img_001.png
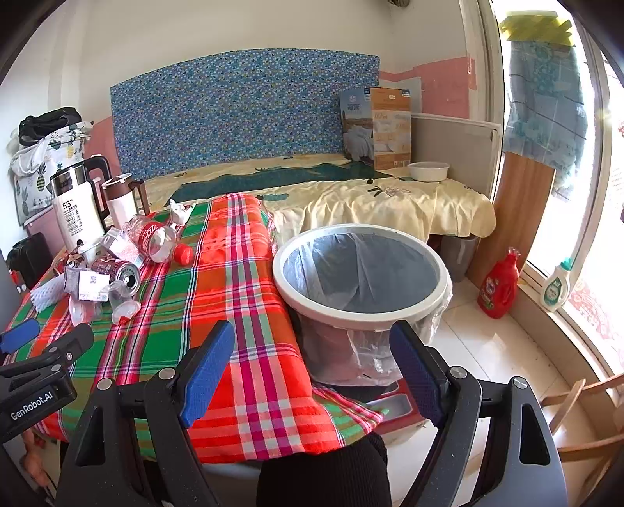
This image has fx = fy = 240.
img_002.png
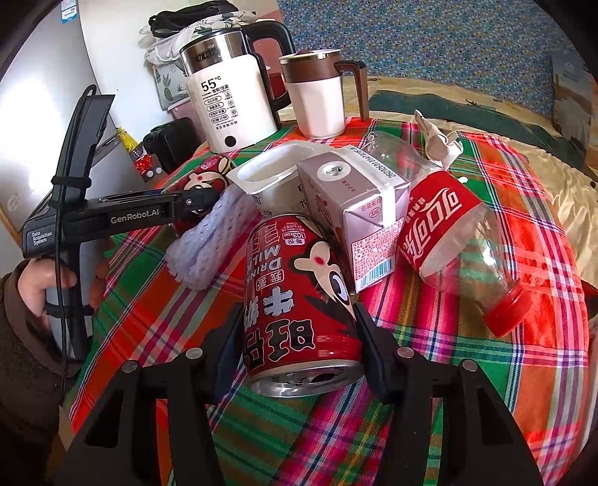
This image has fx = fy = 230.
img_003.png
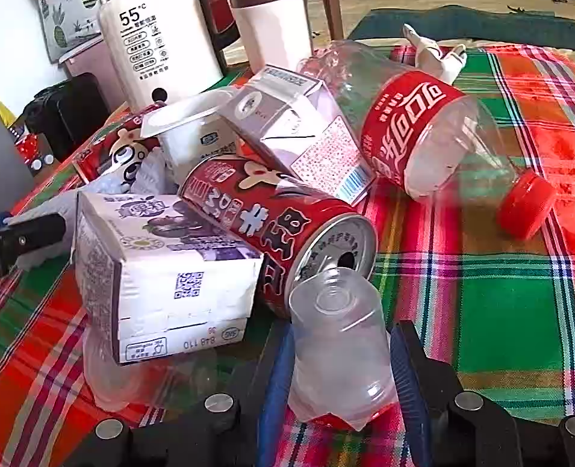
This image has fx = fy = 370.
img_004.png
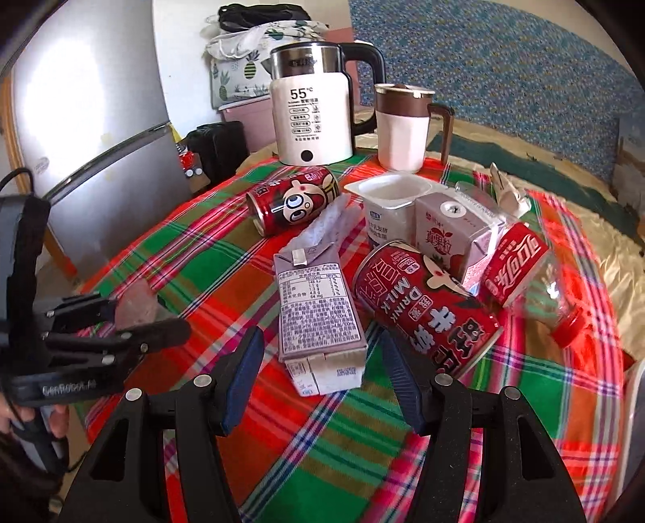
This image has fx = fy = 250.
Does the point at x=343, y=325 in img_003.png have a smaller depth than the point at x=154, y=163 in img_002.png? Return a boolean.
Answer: true
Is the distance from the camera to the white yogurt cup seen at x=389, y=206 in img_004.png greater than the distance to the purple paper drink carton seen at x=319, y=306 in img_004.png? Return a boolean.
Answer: true
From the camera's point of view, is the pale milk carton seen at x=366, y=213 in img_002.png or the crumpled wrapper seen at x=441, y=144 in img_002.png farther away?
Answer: the crumpled wrapper
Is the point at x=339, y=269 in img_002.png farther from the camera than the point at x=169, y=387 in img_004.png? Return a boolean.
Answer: false
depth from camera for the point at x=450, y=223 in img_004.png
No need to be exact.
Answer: ~0.12 meters
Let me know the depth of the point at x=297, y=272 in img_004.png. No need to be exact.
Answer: ~0.13 meters
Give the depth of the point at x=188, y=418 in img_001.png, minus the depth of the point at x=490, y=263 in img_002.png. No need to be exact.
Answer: -0.03 meters
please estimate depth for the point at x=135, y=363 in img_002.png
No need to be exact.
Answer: ~0.06 meters
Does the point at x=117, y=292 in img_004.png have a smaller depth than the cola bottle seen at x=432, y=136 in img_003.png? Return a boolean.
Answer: false
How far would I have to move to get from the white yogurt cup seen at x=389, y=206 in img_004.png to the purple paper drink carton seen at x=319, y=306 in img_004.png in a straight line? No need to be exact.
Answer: ~0.08 meters
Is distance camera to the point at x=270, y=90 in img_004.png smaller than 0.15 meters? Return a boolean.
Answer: false
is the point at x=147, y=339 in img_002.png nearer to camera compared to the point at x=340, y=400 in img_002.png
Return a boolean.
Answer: false
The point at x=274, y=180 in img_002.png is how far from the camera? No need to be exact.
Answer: ~0.12 meters
